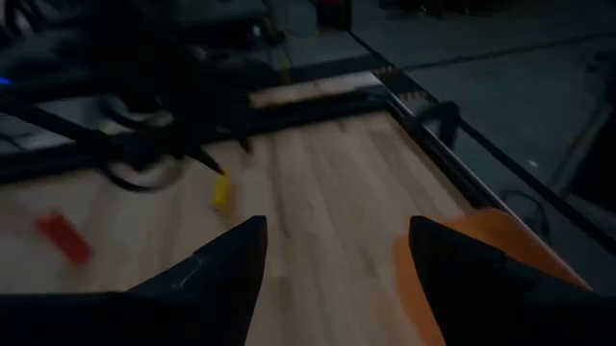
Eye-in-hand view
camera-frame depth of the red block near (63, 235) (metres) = 0.360
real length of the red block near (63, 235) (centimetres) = 7.9
